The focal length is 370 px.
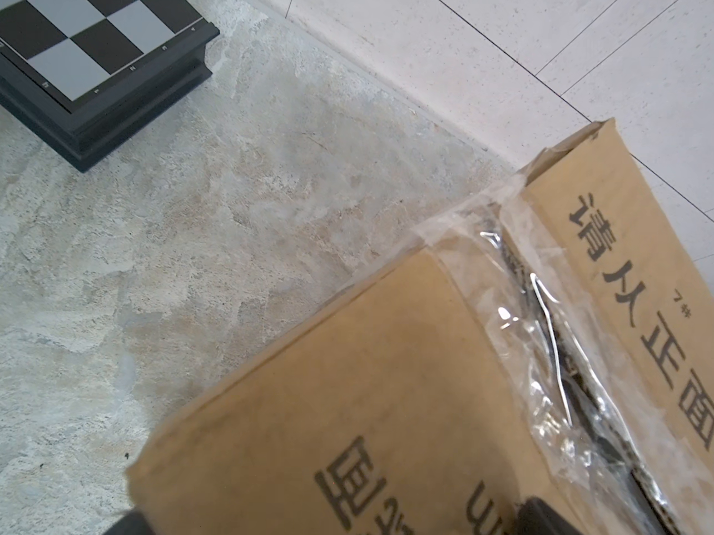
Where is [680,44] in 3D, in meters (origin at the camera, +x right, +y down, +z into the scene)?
(0.279, -0.178, 0.358)

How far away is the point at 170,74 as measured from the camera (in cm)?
25.8

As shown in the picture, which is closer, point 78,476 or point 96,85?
point 78,476

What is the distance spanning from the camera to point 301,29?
36.6 cm

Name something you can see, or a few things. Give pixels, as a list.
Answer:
- crumpled clear tape [532, 320]

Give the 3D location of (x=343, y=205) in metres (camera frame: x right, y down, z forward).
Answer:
(-0.013, -0.047, 0.323)

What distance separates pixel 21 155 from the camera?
8.60 inches

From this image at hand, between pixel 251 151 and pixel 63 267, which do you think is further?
pixel 251 151

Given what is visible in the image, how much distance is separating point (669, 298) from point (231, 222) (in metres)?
0.24

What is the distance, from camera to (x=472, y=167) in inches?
16.75

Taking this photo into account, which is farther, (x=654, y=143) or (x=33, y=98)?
(x=654, y=143)

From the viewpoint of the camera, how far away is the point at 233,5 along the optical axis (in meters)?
0.33

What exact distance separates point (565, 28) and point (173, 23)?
1.076 feet

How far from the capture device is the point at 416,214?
36.2 centimetres

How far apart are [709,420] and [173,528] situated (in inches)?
6.33

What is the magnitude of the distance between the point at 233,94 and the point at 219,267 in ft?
0.45

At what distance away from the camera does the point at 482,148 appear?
46.0 centimetres

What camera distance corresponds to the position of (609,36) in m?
0.36
